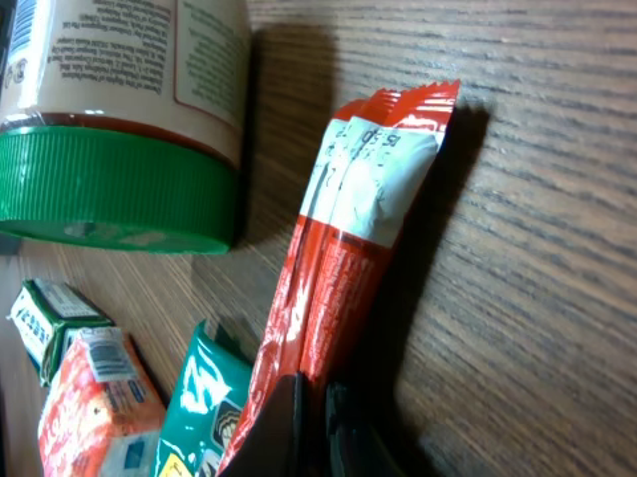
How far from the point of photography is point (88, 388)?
152mm

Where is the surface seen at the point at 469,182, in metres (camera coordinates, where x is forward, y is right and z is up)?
(0.085, 0.030, 0.011)

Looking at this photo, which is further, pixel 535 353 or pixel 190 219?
pixel 190 219

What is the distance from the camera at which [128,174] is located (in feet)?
0.325

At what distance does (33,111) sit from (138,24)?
32mm

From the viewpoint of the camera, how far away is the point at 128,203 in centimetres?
10.0

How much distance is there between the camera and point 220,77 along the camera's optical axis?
0.118 meters

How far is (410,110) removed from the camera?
0.085 metres

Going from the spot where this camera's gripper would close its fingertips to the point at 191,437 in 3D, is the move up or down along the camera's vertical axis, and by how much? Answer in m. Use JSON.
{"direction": "down", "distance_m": 0.023}

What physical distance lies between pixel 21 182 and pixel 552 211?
0.111 m

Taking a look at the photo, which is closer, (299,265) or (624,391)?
(624,391)

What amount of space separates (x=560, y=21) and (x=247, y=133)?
9.7 cm

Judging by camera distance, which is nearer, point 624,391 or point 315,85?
point 624,391

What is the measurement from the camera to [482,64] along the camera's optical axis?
86 millimetres

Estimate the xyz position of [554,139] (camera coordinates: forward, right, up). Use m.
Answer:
(0.074, 0.041, 0.017)

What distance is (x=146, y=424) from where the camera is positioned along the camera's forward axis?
5.53 inches

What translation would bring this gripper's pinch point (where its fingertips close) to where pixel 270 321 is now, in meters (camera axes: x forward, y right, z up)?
(0.007, -0.010, 0.015)

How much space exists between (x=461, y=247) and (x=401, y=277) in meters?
0.015

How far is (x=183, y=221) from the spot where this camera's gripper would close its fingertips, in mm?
53

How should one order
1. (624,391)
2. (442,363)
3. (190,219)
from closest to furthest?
(624,391) → (442,363) → (190,219)

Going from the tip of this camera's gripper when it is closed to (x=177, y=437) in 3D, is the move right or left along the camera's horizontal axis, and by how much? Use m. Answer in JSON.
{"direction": "left", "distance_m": 0.041}

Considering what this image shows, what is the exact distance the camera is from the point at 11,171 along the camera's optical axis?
99 mm

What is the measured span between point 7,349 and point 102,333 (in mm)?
324

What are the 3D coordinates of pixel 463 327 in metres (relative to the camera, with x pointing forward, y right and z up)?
(0.081, 0.027, -0.017)

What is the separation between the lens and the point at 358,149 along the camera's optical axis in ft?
0.296

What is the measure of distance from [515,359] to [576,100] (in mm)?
46

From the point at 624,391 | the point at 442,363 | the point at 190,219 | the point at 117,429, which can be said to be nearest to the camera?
the point at 624,391
